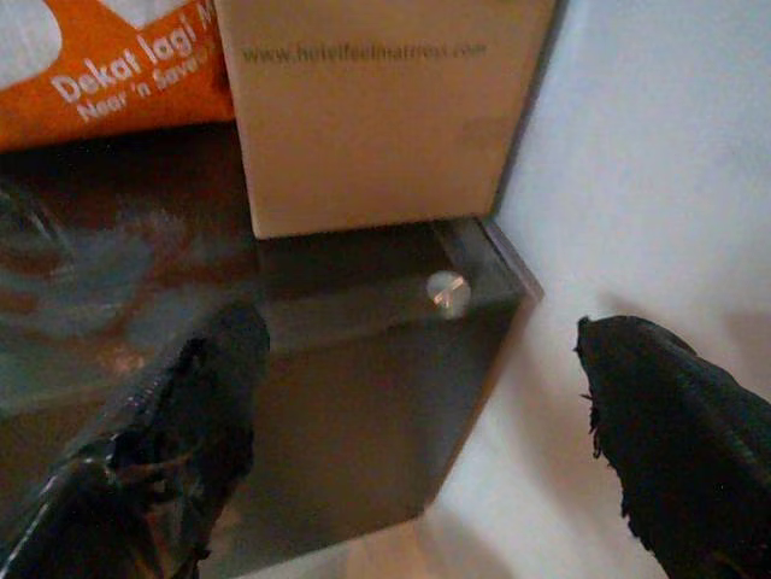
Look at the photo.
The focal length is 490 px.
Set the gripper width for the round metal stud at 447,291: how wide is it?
about 2.7 cm
